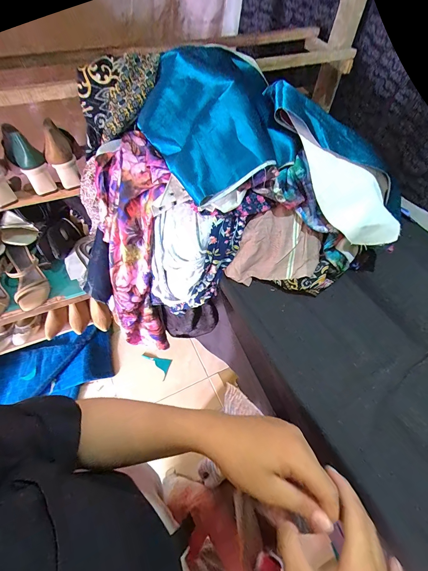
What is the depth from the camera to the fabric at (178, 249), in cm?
52.1
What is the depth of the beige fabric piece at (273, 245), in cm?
50.1
